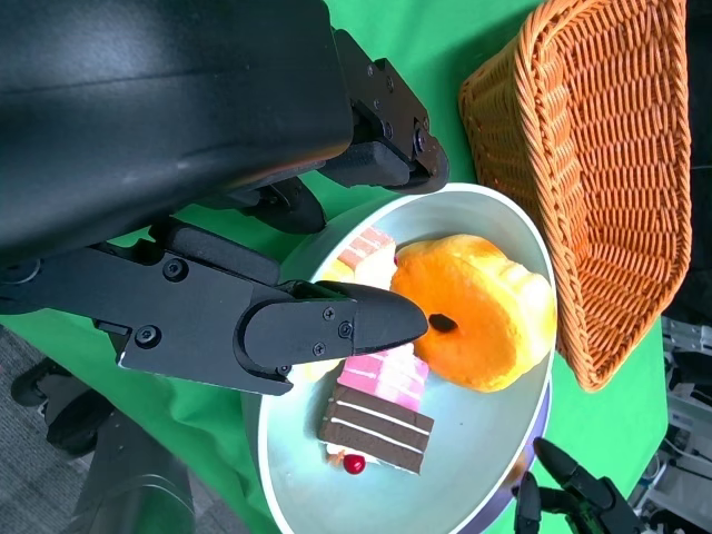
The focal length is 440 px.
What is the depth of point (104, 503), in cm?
39.0
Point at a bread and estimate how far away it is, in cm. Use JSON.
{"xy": [487, 308], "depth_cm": 23.6}
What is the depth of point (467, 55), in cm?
32.4
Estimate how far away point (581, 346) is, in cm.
32.8
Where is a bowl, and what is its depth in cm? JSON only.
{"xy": [481, 431], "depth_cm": 29.6}
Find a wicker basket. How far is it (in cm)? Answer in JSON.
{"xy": [574, 116], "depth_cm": 39.9}
